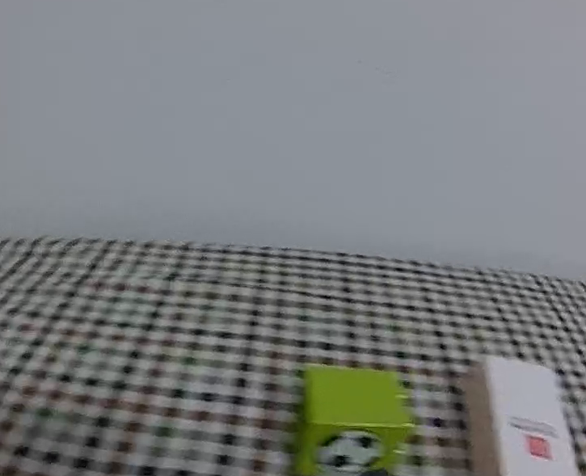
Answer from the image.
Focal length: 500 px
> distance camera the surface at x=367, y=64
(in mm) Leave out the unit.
330
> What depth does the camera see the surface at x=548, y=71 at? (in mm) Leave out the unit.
325
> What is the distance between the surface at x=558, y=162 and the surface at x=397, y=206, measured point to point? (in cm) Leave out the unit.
14.2
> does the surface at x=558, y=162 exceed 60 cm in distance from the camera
No.
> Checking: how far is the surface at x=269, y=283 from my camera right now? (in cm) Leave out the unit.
33.6
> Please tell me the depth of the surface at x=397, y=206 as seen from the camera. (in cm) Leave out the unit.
37.5
